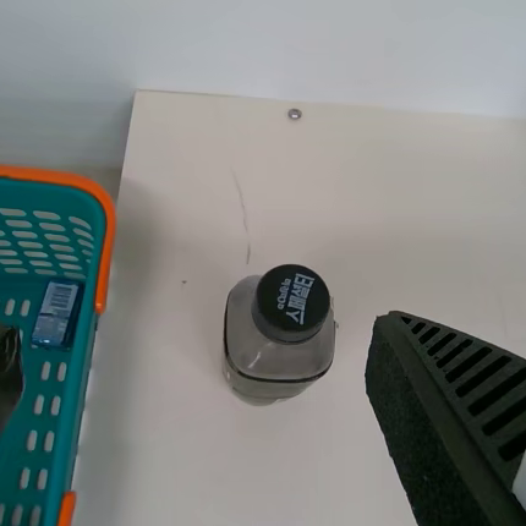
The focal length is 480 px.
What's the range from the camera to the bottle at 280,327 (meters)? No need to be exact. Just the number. 0.24
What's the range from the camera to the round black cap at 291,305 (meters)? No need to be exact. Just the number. 0.24
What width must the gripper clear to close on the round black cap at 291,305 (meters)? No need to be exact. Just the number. 0.04
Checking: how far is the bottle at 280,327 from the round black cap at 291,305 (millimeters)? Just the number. 13
